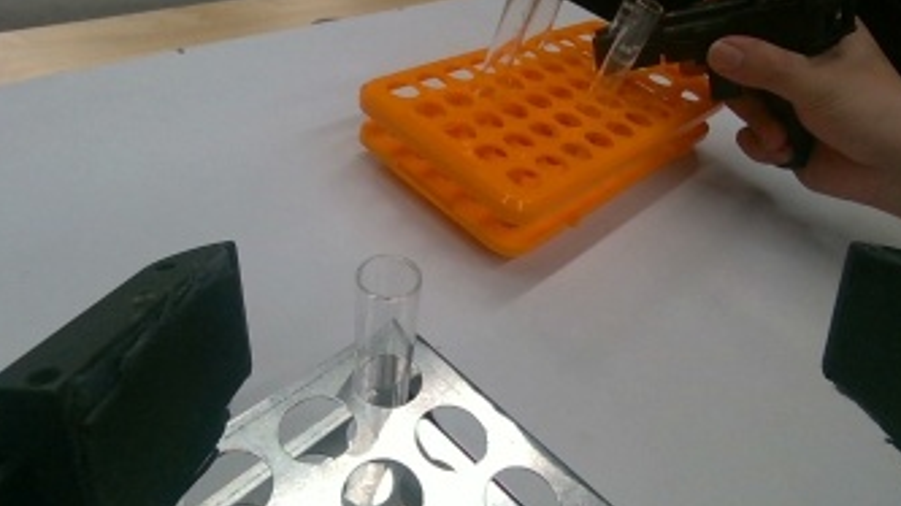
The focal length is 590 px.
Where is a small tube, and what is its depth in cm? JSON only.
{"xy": [388, 277], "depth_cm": 12.9}
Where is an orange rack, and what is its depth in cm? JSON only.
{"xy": [515, 147], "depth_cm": 31.3}
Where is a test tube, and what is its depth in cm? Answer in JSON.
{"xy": [631, 39], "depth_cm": 31.7}
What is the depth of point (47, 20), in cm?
159.1
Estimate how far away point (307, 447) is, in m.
0.140
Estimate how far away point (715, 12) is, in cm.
34.4
